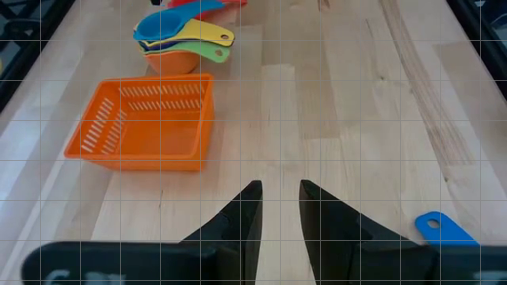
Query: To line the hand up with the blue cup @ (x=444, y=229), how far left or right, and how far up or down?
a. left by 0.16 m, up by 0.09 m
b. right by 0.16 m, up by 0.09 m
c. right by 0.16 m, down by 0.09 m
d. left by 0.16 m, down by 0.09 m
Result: c
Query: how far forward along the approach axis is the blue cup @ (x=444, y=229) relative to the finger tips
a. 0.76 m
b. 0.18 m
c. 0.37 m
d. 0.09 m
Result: d
